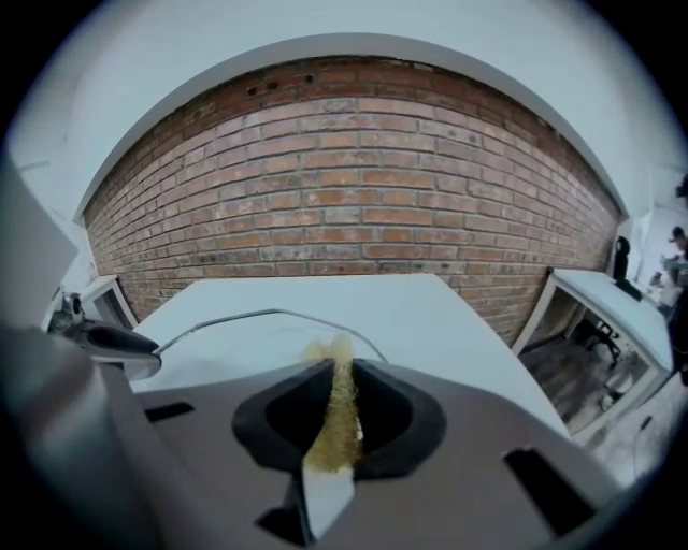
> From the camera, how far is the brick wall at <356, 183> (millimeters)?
About 449 mm
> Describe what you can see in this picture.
A wide-angle view shows a gripper with a yellowish piece of material in its dark opening, above a white table in front of a red-brown brick wall, with more white furniture at the sides.
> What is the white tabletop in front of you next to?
It is next to a brick wall.
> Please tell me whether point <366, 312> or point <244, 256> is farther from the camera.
Point <244, 256>
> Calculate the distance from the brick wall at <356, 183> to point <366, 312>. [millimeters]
About 378 mm
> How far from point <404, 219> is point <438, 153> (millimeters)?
About 246 mm
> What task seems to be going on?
It isn't clear, but the gripper is positioned over a white table with a yellowish piece of material between its jaws.
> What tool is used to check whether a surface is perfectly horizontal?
A spirit level
